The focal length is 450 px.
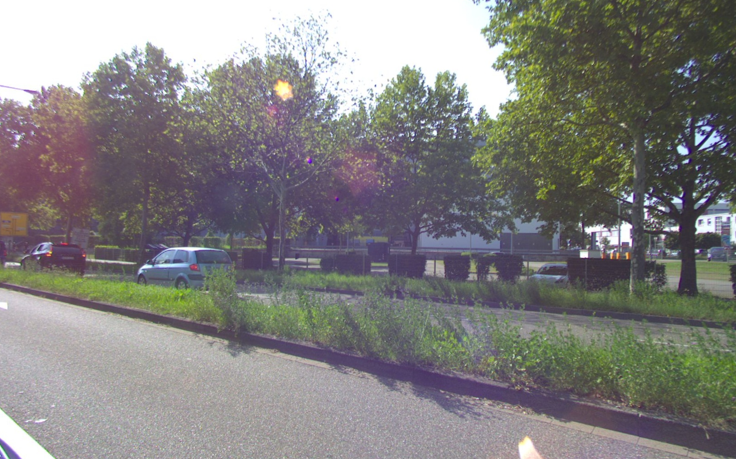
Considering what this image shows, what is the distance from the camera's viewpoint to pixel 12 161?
3434 cm

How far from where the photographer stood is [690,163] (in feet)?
59.1

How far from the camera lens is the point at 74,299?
425 inches

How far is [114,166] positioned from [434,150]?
18.9 m

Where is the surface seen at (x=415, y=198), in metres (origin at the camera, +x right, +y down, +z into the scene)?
(2.69, -1.69, 25.35)

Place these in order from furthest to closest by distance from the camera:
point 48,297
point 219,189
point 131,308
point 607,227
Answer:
point 607,227 → point 219,189 → point 48,297 → point 131,308

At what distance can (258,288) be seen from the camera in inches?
341

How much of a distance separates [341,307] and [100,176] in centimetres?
2155

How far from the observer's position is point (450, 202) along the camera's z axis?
2589 centimetres

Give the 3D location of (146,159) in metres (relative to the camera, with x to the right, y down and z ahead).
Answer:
(-15.11, -4.67, 30.61)

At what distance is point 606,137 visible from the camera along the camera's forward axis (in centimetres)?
1452

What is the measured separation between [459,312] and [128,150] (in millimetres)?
23805

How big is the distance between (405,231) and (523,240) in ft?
177

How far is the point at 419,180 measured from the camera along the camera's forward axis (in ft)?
84.8

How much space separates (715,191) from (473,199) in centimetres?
1092

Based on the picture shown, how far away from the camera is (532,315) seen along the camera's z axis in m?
10.8

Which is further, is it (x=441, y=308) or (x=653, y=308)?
(x=441, y=308)

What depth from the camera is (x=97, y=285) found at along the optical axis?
474 inches

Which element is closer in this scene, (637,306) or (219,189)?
(637,306)

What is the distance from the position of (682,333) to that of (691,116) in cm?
671

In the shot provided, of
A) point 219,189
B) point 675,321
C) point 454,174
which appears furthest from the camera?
point 219,189

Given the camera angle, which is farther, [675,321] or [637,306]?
[637,306]

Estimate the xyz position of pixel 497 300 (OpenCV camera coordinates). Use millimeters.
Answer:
(3600, 1911, 12518)
